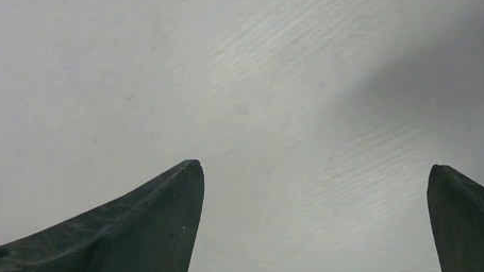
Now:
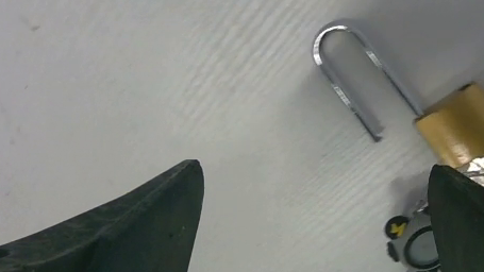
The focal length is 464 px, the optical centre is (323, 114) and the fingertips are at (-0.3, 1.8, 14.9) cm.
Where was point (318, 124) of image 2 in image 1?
[475, 98]
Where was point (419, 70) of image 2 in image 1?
out of view
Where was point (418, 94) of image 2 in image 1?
out of view
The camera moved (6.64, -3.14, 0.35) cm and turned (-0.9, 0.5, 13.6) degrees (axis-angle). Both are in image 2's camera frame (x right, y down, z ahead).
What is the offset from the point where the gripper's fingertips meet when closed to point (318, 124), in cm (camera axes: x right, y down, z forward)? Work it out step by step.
In image 1: (475, 98)
Lens distortion: small
Without the rotation = (475, 98) rotated by (0.9, -0.5, -13.6) degrees = (462, 56)
Parallax in x = 462 - 318 = 144 px
Pixels from centre = 462 - 323 = 139 px
Depth = (focal length * move right - pixels from centre * move ahead) / parallax = (464 * 6.64 - 139 * 0.35) / 144 = (3080.96 - 48.65) / 144 = 3032.31 / 144 = 21.1 cm
Right of the camera = (x - centre x) * depth / focal length = (318 - 323) * 21.1 / 464 = -0.2 cm
Down from the camera = (y - centre y) * depth / focal length = (124 - 114) * 21.1 / 464 = 0.5 cm
From the fingertips = (right, down, depth) - fingertips = (-0.2, 0.5, 21.1) - (-0.3, 1.8, 14.9) = (0.1, -1.3, 6.2) cm
Would closing now pinch that exact spot? no
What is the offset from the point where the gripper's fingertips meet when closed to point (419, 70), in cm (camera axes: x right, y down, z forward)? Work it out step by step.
In image 1: out of view, so can't triangulate
Depth by eye ≈ 19.4 cm
Right of the camera = (x - centre x) * depth / focal length = (419 - 323) * 19.4 / 464 = 4.0 cm
Down from the camera = (y - centre y) * depth / focal length = (70 - 114) * 19.4 / 464 = -1.8 cm
From the fingertips = (right, down, depth) - fingertips = (4.0, -1.8, 19.4) - (-0.3, 1.8, 14.9) = (4.3, -3.6, 4.5) cm
Would closing now pinch that exact spot? no
